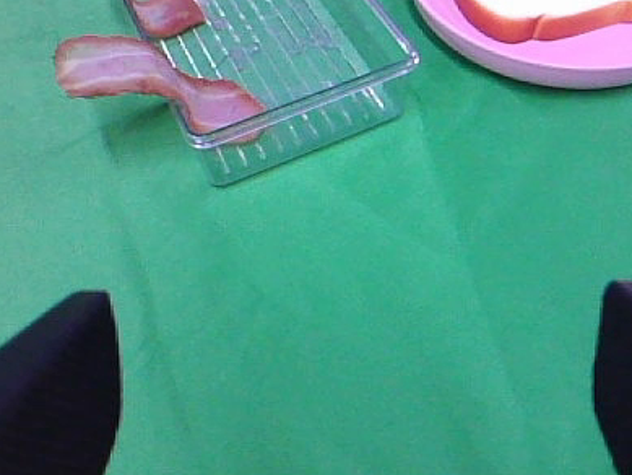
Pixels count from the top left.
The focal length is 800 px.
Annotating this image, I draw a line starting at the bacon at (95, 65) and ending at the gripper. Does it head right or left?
right
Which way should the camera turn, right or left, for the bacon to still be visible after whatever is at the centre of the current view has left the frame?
left
